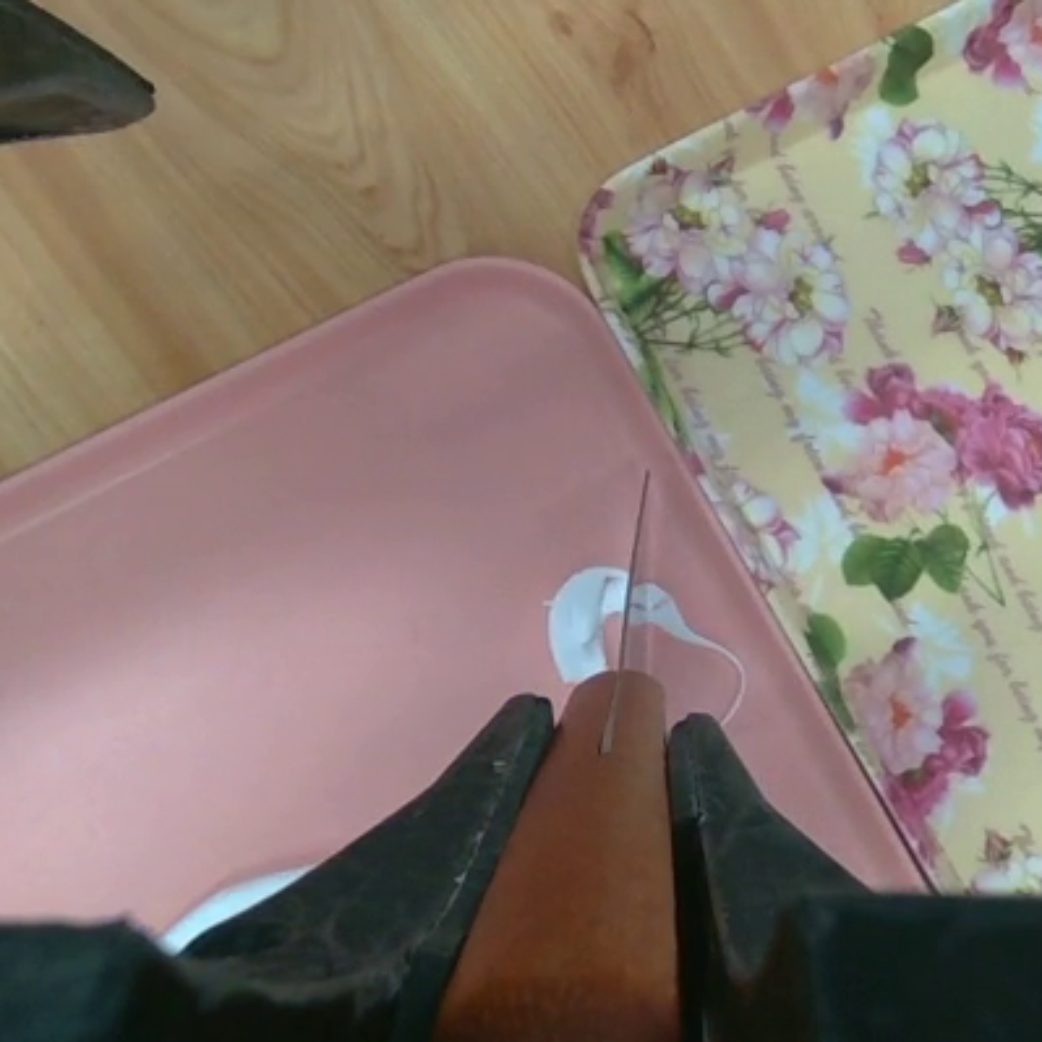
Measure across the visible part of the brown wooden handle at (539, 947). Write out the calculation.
Real span ≈ 1.6 cm
Opposite edges: (466, 947), (675, 947)
Span in the image = 675 − 466 = 209 px
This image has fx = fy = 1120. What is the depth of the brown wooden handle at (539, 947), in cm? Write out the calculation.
Distance from the camera = focal length × real span / span in the image = 1120 × 1.6 / 209 = 8.6 cm
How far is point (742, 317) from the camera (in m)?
0.312
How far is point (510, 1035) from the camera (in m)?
0.079
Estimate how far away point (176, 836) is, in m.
0.277
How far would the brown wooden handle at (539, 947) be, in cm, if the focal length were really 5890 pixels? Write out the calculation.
Distance from the camera = focal length × real span / span in the image = 5890 × 1.6 / 209 = 45.1 cm
